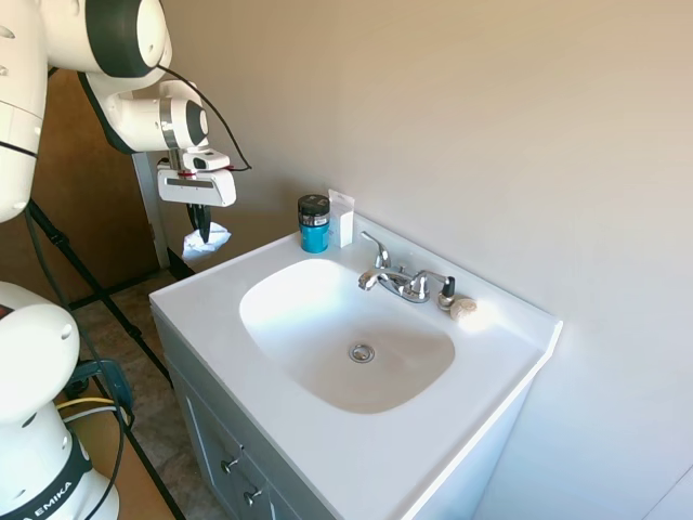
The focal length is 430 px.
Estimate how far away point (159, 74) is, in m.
0.611
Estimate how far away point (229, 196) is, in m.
0.910
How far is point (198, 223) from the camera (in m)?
0.974
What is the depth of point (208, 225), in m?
0.986
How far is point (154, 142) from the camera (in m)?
0.790
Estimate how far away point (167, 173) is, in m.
0.952
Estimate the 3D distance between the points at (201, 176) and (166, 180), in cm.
12.5
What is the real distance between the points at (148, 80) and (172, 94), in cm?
21.0
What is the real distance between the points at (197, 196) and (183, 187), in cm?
4.1
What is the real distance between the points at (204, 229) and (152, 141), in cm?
24.2
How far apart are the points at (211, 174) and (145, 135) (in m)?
0.146
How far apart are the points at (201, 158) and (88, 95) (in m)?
0.247
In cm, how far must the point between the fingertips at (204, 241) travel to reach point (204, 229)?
3.7
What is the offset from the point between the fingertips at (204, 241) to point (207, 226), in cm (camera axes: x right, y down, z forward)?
1.3, -3.1, -1.8
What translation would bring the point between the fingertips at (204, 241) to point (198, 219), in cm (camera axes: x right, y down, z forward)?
-0.1, -4.7, -3.3
